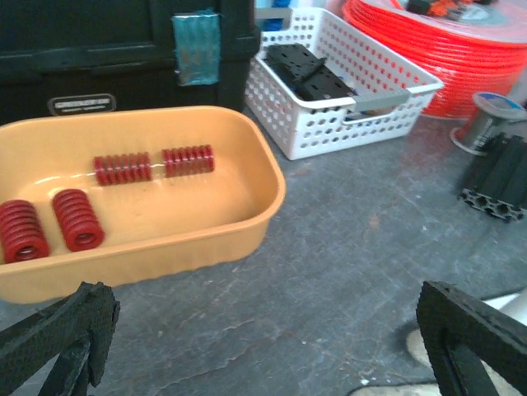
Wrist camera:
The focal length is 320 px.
If I wanted my jaws lined up with the large springs located at (x=77, y=219), how far would I slide sideways?
Answer:
16.2 cm to the left, more or less.
After going 32 cm forward, am I still short of the large springs located at (x=77, y=219)? Reply YES or NO.
Answer:
NO.
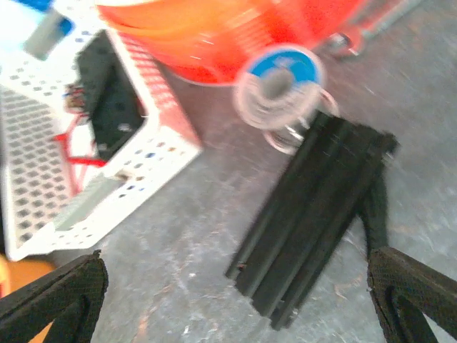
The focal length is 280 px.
If I wanted my jaws lined up with the solder spool located at (x=278, y=80), how far would I slide sideways?
Answer:
3.3 cm to the right, more or less.
After going 4 cm forward, am I still short of the black extrusion located at (x=314, y=214)? Reply YES or NO.
Answer:
YES.
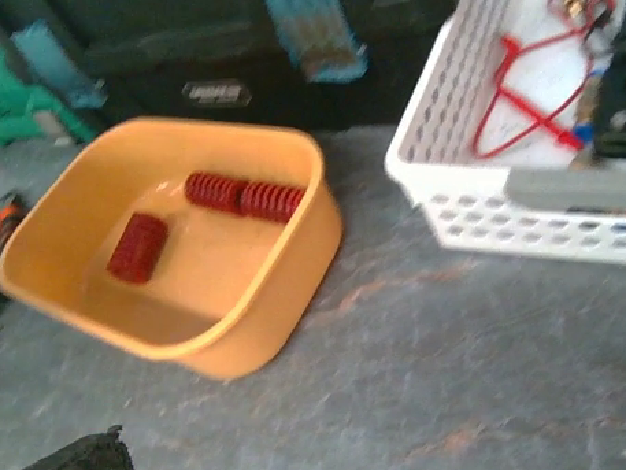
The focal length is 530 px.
If I wanted my jaws lined up with the tray located at (x=176, y=240), how far would I slide sideways?
Answer:
15.5 cm to the left, more or less.
After going 20 cm forward, am I still short of the tray located at (x=176, y=240)? Reply YES or NO.
Answer:
YES.
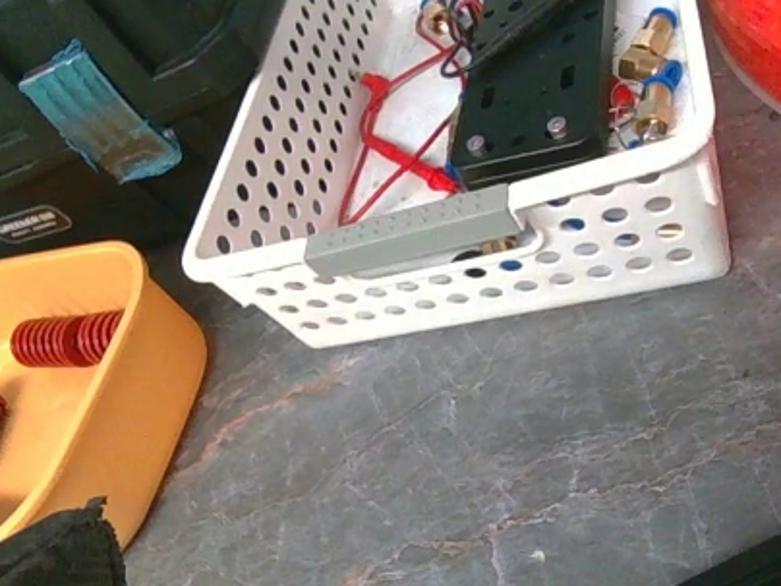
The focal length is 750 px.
If I wanted my jaws lined up with the orange tray located at (x=155, y=381), how far would I slide sideways?
Answer:
13.2 cm to the left, more or less.
After going 30 cm forward, am I still short of the orange tray located at (x=155, y=381)? Reply YES or NO.
Answer:
NO.
